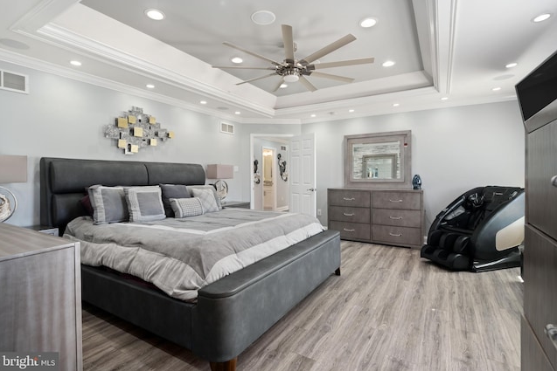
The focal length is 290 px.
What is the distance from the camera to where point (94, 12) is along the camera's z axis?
269 centimetres

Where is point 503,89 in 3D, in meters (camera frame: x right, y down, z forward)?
(3.19, -1.37, 4.06)

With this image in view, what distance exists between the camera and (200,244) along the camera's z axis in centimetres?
197

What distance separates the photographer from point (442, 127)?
4824mm

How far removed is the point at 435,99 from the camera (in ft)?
14.9

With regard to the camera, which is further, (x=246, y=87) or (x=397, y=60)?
(x=246, y=87)

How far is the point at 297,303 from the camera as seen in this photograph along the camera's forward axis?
97.0 inches

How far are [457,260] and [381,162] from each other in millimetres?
2284

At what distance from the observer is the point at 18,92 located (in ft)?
9.74

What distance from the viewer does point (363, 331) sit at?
2214 mm

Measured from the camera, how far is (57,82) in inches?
128

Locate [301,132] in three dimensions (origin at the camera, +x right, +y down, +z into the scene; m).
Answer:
(0.50, -1.16, 6.24)

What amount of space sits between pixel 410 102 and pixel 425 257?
2.50m

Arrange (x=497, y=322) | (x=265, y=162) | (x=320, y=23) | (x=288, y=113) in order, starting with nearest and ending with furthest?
(x=497, y=322), (x=320, y=23), (x=288, y=113), (x=265, y=162)

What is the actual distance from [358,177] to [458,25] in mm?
3402

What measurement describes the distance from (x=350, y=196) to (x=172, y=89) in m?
3.37

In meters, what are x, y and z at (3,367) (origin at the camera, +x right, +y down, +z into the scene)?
(-1.13, 0.75, 1.18)

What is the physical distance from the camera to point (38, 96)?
3.11m

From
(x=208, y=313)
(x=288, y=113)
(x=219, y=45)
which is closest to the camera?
(x=208, y=313)

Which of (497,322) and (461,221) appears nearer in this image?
(497,322)

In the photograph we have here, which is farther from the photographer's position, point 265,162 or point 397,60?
point 265,162

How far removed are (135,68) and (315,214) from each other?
3.86 meters

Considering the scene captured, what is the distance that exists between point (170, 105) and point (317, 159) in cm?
308
